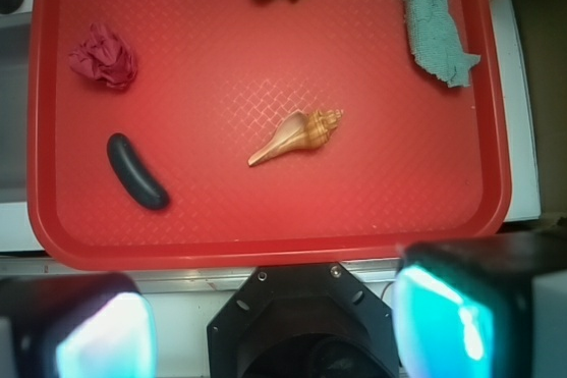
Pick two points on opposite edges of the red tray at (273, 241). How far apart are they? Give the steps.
Physical span ≈ 40.5 cm
Edge pixels: (29, 101), (498, 86)
Span in pixels = sqrt((498 - 29)^2 + (101 - 86)^2) = 469 px
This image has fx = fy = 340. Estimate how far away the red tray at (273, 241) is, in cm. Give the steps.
Distance from the camera = focal length * physical span / span in pixels = 340 * 40.5 / 469 = 29.4 cm
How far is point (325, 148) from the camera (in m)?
0.291
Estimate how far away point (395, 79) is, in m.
0.297
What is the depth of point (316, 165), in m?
0.289
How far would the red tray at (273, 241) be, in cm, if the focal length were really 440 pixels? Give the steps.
Distance from the camera = focal length * physical span / span in pixels = 440 * 40.5 / 469 = 38.0 cm
